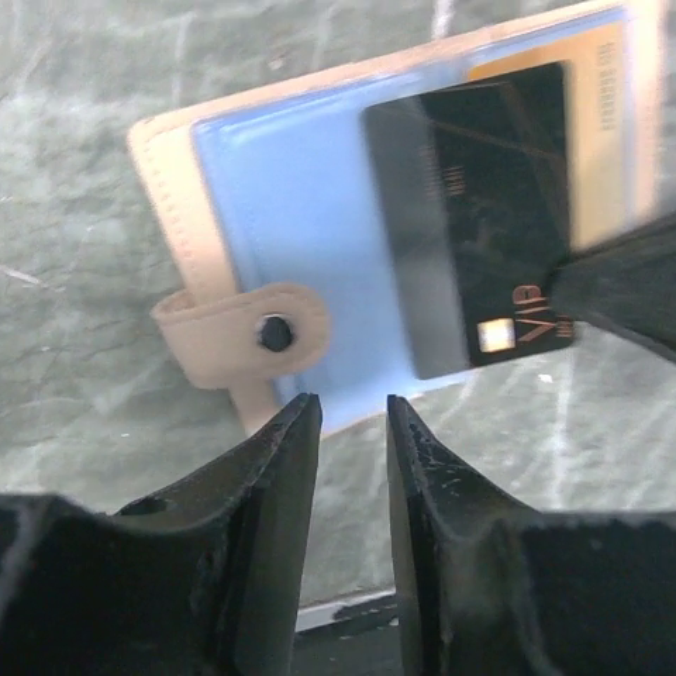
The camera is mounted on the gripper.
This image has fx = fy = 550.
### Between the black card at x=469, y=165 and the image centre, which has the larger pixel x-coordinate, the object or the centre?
The object.

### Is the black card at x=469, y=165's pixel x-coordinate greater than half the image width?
Yes.

